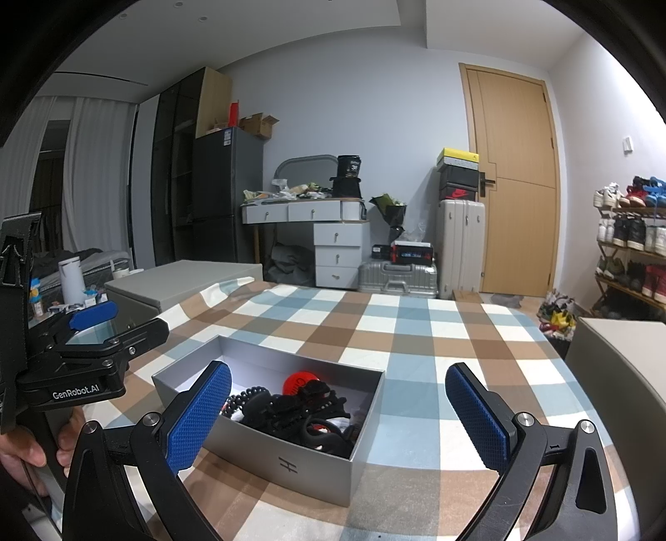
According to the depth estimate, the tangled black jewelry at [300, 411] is 18 cm from the camera.
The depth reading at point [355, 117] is 186 cm.
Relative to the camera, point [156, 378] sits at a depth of 17 cm.
